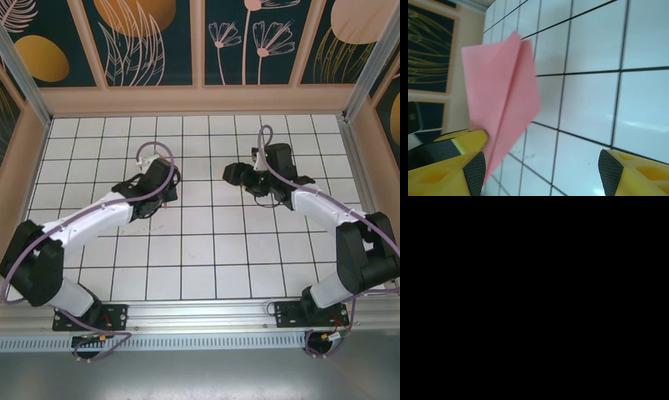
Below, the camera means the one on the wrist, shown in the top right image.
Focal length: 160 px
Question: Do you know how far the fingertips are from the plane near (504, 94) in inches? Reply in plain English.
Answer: Approximately 4.9 in.

